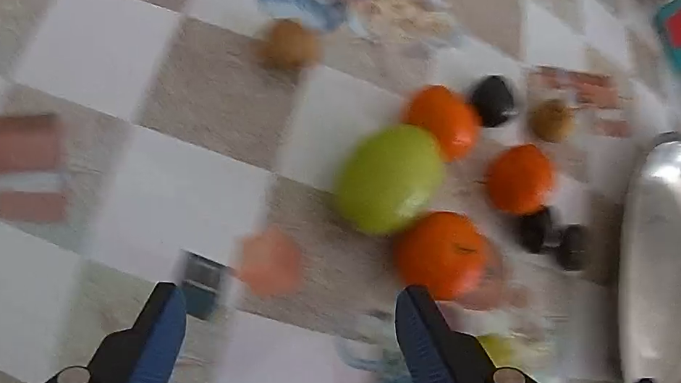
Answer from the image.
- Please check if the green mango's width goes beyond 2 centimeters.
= Yes.
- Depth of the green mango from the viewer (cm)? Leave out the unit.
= 17.1
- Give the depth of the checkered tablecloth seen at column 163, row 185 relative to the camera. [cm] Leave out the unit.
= 18.2
